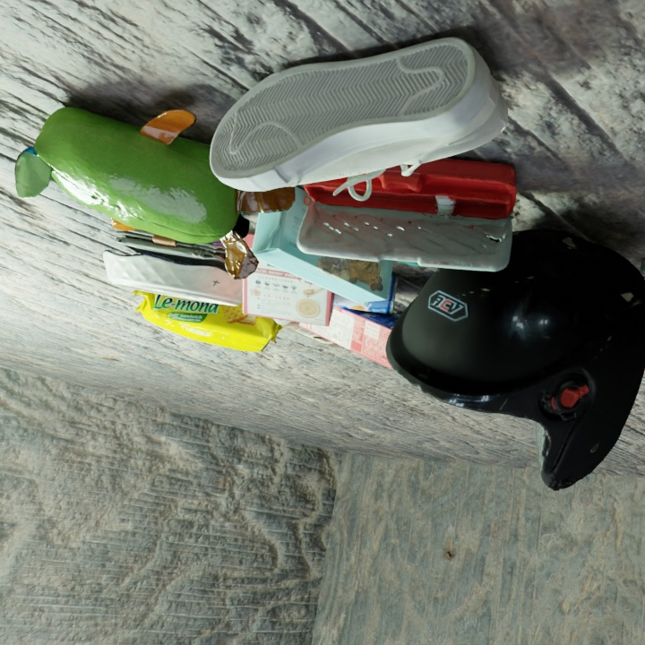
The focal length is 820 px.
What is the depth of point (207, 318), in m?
1.304
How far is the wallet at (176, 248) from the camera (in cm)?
104.6
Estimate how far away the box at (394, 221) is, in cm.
76.7
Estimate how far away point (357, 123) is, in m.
0.589
